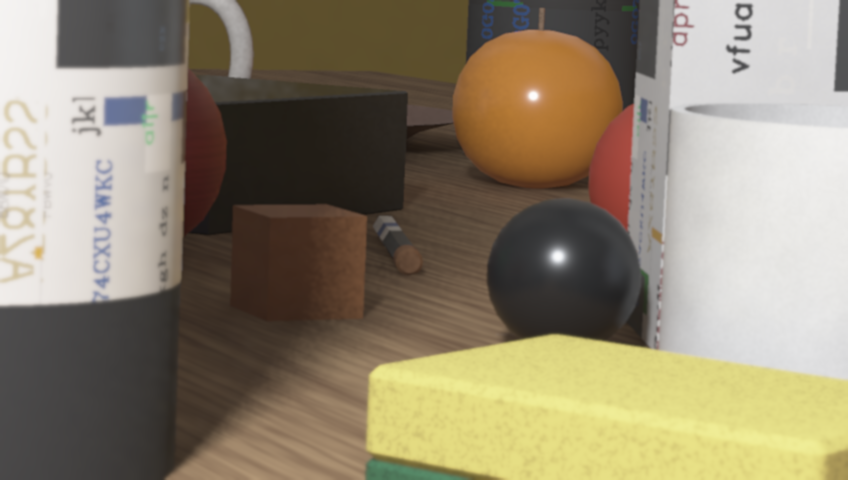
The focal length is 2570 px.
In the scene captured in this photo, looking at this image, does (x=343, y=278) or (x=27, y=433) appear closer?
(x=27, y=433)

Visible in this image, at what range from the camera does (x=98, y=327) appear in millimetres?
504

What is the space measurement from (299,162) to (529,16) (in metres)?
0.302

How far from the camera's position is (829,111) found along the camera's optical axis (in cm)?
64.2

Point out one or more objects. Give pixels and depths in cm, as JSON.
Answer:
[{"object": "block", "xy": [298, 262], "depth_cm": 74.7}, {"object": "pencil", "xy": [398, 246], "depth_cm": 87.0}]

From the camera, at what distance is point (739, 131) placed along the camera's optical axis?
1.886 feet

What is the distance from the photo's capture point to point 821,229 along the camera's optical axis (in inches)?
22.32

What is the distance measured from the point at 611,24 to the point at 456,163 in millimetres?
103

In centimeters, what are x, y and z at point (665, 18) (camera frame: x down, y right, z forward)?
(-6.2, 6.7, 71.5)

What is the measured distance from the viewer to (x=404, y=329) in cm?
74.2

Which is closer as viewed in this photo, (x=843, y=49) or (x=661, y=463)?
(x=661, y=463)

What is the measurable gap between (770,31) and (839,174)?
0.144 meters

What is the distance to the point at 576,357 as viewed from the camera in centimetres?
54.8

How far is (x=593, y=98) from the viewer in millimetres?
1139

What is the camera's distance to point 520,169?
1.146 m

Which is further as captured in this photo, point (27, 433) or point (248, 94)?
point (248, 94)

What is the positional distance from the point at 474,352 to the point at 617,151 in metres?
0.319

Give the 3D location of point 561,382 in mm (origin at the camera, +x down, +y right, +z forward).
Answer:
(29, 28, 517)
